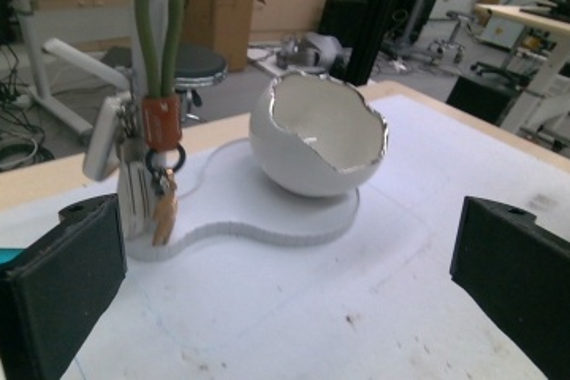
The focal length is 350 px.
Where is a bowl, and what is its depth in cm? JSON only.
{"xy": [319, 135], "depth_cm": 38.6}
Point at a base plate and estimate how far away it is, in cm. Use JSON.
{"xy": [274, 227], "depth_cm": 31.0}
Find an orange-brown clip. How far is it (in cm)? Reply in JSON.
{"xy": [160, 122], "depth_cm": 20.6}
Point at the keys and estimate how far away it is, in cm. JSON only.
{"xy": [165, 212], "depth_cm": 25.2}
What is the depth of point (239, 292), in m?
0.27
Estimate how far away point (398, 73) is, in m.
2.94
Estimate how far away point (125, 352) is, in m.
0.22
